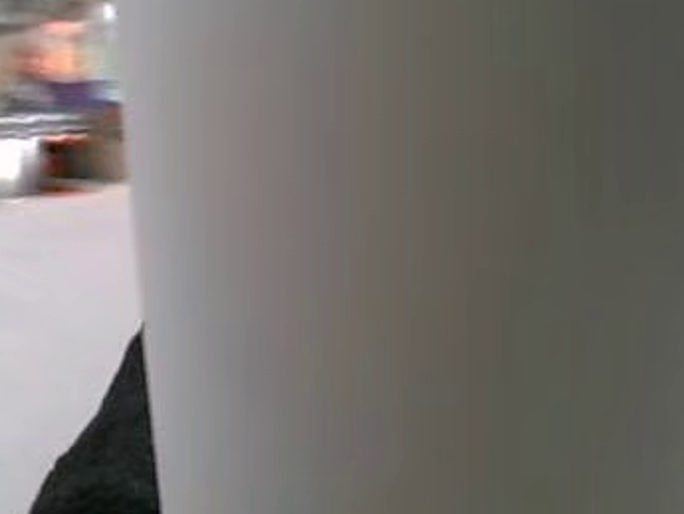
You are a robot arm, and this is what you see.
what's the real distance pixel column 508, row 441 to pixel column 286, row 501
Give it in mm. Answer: 17 mm
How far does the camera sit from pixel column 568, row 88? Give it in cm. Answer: 4.7 cm
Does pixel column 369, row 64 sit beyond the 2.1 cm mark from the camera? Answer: Yes
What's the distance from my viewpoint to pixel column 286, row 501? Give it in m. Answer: 0.060 m
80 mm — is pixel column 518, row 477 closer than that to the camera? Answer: Yes
